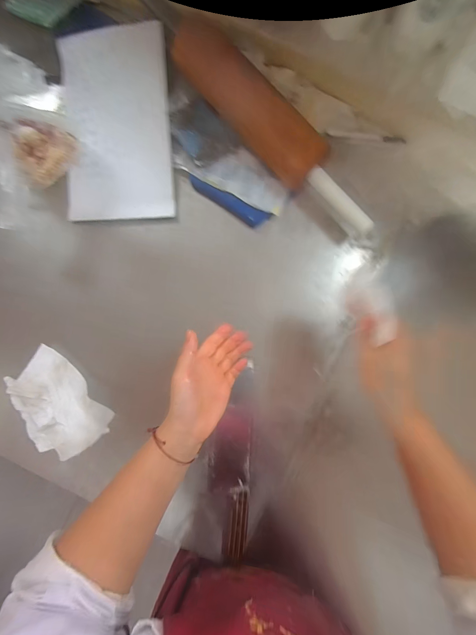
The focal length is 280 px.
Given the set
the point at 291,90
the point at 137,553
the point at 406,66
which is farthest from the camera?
the point at 291,90

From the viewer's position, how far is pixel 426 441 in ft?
0.98

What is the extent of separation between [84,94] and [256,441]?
625 mm

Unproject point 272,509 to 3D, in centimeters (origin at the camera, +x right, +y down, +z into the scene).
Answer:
(5.8, 32.3, 47.5)

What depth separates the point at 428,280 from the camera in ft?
1.98

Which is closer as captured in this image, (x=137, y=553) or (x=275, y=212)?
(x=137, y=553)

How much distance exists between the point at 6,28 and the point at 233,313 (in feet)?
1.85

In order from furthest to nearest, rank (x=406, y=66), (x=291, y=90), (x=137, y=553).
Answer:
(x=291, y=90)
(x=406, y=66)
(x=137, y=553)

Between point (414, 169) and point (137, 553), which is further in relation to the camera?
point (414, 169)

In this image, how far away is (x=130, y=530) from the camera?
0.28m

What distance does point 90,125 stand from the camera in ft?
1.50

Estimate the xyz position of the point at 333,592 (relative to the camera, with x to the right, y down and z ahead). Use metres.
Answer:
(0.150, 0.434, 0.444)

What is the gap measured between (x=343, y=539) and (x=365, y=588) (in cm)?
6.9

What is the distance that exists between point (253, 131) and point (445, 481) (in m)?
0.50

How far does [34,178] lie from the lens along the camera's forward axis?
424mm

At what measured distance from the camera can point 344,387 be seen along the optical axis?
1.571 feet

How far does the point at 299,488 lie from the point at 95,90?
733mm

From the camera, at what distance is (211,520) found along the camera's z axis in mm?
459

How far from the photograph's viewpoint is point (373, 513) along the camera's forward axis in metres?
0.46

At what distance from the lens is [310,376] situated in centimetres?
47.8

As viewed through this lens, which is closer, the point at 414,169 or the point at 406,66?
the point at 406,66

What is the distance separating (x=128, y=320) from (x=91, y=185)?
8.90 inches

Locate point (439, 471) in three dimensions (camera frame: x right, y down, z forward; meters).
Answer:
(0.207, 0.158, 0.289)
